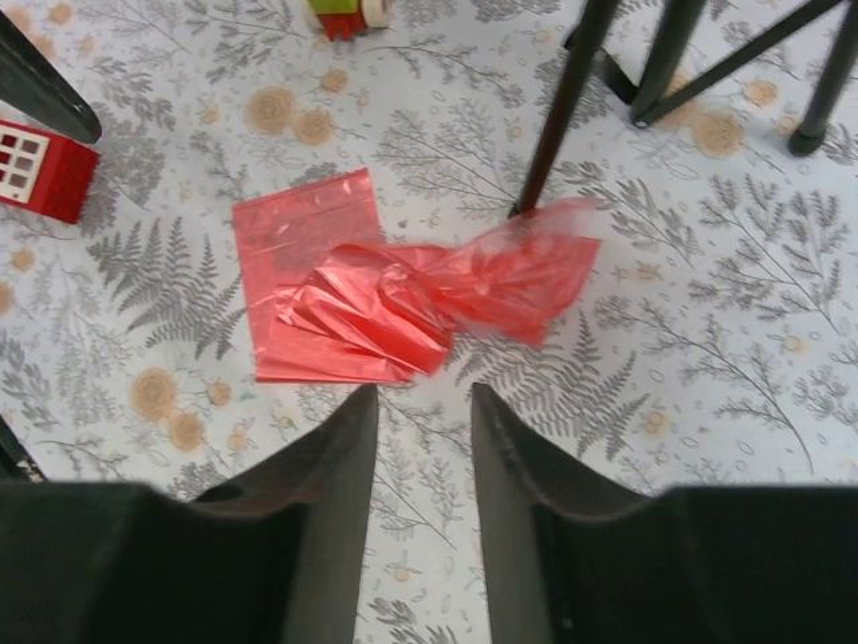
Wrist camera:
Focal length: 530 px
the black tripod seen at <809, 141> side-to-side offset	right: 9.0 inches
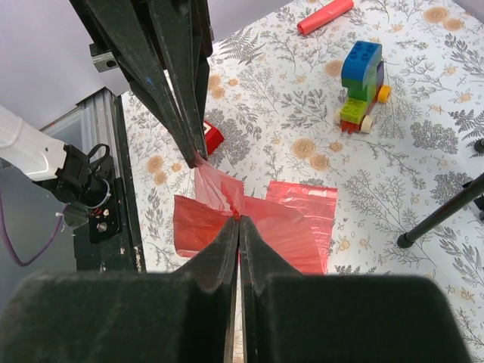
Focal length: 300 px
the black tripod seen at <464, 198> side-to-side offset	right: 8.2 inches
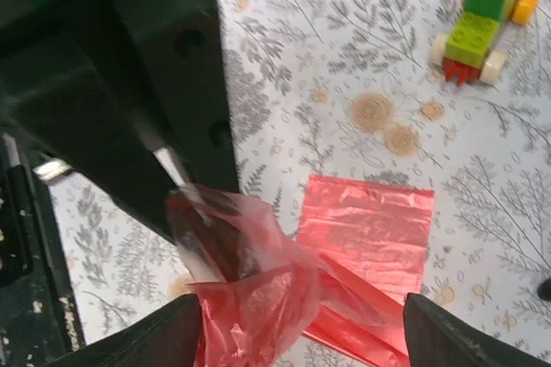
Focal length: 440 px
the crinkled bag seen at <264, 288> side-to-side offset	left: 0.5 inches
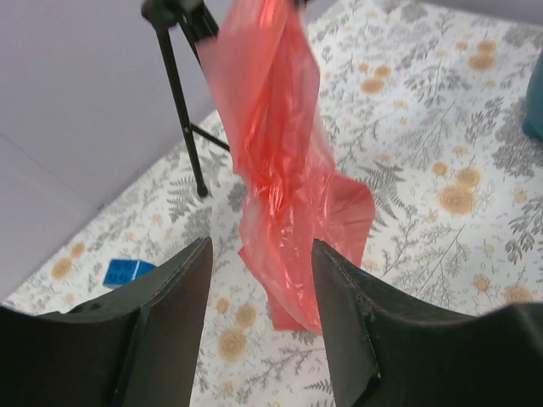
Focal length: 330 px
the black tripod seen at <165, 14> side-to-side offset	left: 3.5 inches
